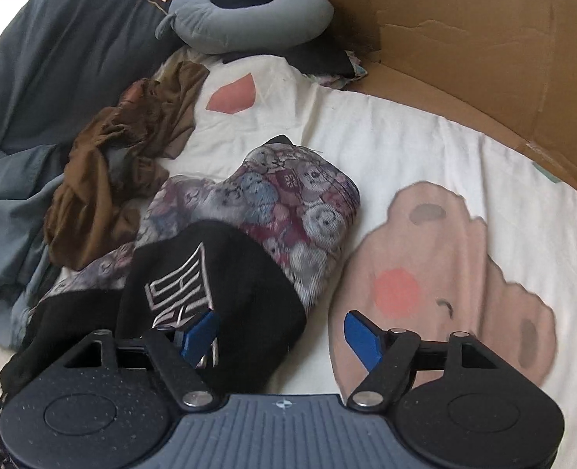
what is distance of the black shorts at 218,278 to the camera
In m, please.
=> approximately 0.187 m
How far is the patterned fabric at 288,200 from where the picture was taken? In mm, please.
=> approximately 216 mm
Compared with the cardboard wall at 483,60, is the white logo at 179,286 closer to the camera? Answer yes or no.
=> yes
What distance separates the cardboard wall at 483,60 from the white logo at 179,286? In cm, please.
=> approximately 40.8 cm
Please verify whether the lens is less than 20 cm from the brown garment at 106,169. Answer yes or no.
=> no
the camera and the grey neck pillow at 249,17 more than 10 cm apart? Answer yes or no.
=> yes
